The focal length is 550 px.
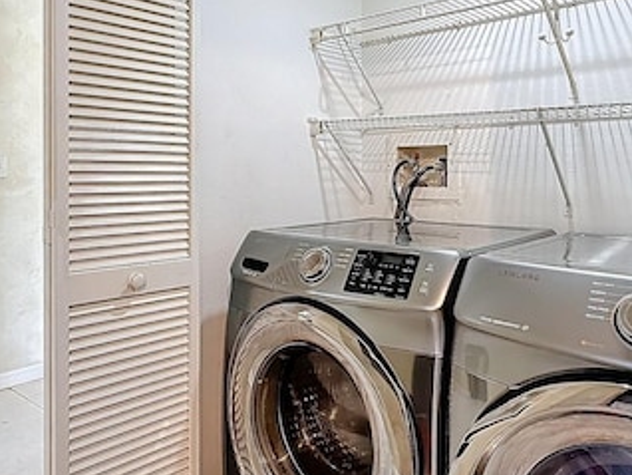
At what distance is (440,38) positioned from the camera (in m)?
2.13

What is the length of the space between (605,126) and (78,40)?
1.61 metres

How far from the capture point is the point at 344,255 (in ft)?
4.81

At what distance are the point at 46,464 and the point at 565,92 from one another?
6.26 feet

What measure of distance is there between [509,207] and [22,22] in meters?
2.92

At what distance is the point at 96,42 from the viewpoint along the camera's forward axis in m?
1.37

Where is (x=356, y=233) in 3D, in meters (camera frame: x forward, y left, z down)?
(1.78, -0.13, -0.02)

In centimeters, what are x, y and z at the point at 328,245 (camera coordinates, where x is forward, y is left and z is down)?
(152, -3, 2)

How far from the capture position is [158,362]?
1580 mm

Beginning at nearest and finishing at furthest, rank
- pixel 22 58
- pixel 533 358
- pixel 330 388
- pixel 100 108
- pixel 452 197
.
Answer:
pixel 533 358
pixel 100 108
pixel 330 388
pixel 452 197
pixel 22 58

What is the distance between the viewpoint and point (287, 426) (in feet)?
5.59

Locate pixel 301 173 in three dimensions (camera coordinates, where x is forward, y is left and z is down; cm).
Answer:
(216, 6, -26)

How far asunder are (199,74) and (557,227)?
4.30 ft

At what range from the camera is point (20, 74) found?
10.3 ft

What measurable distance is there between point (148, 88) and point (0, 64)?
215 cm

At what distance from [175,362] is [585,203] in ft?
4.61

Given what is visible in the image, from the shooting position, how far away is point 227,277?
74.5 inches

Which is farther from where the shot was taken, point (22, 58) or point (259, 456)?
point (22, 58)

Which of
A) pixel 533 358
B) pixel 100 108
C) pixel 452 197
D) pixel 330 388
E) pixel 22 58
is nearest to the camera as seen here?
pixel 533 358

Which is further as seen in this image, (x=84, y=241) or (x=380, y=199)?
(x=380, y=199)

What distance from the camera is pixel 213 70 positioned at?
1809 millimetres

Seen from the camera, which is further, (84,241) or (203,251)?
(203,251)

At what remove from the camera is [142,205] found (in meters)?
1.51
